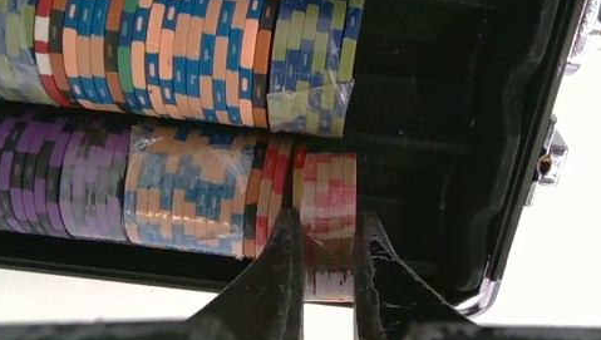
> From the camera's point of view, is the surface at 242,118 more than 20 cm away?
no
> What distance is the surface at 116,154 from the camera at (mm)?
154 mm.
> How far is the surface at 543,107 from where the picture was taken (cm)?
Roughly 14.0 cm from the viewpoint.
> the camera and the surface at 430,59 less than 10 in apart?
yes
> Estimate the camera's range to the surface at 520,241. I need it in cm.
About 20.4 cm from the camera.
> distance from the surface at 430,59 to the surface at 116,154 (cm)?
My estimate is 9.7 cm.
